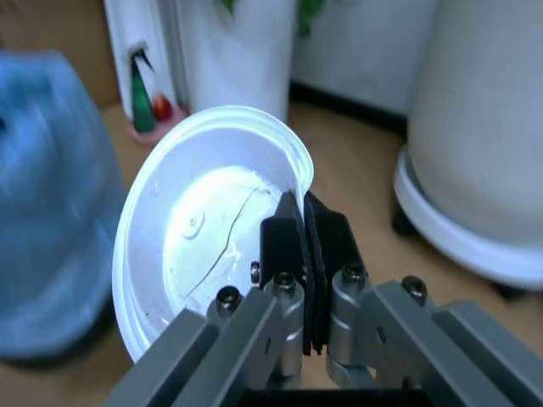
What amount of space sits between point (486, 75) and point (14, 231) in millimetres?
668

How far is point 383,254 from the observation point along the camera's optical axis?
0.638 m

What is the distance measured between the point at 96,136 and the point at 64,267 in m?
0.128

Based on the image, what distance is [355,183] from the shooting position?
81.4 centimetres

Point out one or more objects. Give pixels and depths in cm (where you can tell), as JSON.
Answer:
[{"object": "lid", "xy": [204, 230]}, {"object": "blurred bin", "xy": [51, 213], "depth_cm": 29.7}]

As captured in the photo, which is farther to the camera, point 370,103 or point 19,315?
point 370,103

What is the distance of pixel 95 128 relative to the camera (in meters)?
0.327

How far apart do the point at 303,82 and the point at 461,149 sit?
0.822m

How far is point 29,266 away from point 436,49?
0.697 metres

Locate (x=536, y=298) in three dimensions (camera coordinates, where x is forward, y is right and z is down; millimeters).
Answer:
(566, 564, 144)

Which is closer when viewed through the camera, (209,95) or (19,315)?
(19,315)

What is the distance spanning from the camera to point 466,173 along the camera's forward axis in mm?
509

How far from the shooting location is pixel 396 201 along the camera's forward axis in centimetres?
76.1

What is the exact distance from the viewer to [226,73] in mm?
789

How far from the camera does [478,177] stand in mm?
494

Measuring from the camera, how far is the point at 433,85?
54.3cm

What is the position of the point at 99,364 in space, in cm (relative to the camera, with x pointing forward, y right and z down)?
(47.5, -29.8, 20.8)

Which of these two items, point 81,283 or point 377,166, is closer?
point 81,283
